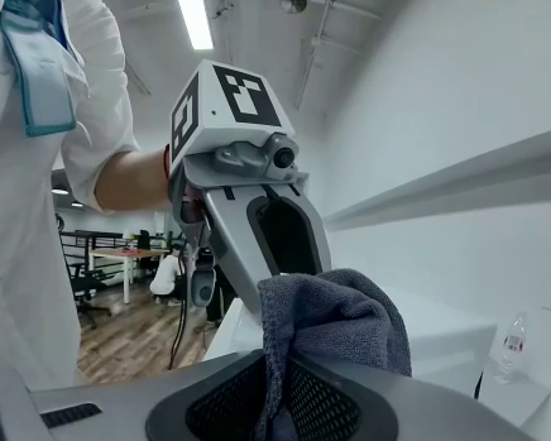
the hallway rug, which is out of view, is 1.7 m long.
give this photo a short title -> gripper handling a soft item
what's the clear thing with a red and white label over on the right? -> it's a clear plastic bottle.
closer one? the point at pixel [331, 317] / point [315, 153] -> point at pixel [331, 317]
How far away from the viewer does point [121, 306] sit, in feet? Round it. Number only. -> 7
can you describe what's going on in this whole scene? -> a person in a white coat is holding a grey gripper device with black and white markers on top, and a dark grey-blue towel is caught in the jaws of the gripper nearest the camera. there's a white surface and a plain white wall on the right. behind them is a room with a wood-look floor, tables, chairs and someone crouching in white.
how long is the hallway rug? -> the hallway rug is 1.7 m long.
